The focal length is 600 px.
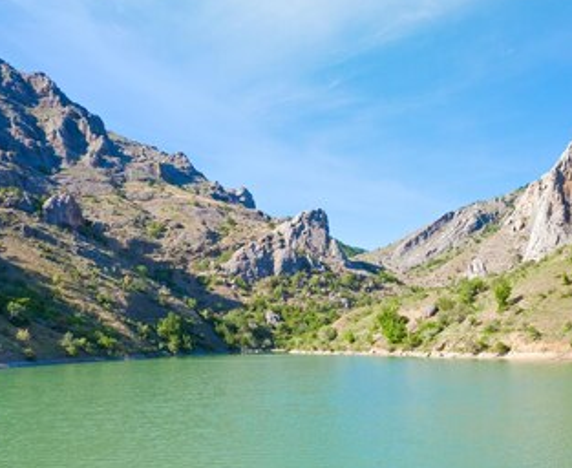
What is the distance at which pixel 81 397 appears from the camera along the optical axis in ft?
177

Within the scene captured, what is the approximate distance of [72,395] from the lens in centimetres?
5519

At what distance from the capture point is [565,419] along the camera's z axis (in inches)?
1456

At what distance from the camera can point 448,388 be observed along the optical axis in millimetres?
59088

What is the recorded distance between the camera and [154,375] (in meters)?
79.6

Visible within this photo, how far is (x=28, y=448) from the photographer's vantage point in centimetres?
3174

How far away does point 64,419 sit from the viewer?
41391 mm

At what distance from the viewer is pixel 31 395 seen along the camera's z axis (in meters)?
55.4

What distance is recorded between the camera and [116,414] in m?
44.0
